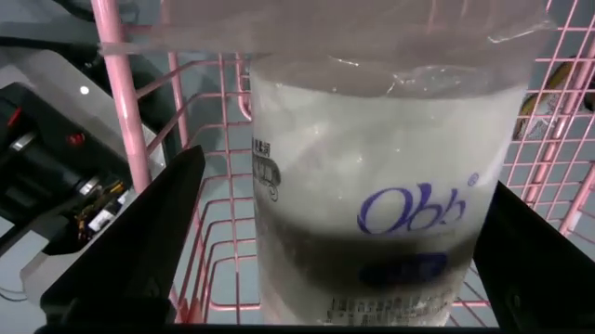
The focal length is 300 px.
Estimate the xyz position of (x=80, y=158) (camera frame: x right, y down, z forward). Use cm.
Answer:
(-43.3, -2.2, 60.6)

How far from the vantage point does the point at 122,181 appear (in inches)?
25.40

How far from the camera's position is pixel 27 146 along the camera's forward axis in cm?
61.4

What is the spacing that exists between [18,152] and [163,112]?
11.61 inches

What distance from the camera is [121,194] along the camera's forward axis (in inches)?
27.05

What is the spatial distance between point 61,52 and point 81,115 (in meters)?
0.109

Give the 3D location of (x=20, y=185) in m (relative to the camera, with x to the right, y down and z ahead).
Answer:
(-0.596, 0.035, 0.655)

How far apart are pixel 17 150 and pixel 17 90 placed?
0.498 ft

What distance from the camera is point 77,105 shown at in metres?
0.546

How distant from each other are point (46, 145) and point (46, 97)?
11.0 cm

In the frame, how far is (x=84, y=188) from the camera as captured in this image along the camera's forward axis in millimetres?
654

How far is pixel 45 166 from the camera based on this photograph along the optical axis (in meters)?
0.641

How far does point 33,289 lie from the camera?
2.295 feet

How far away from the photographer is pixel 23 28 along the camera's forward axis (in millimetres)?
620
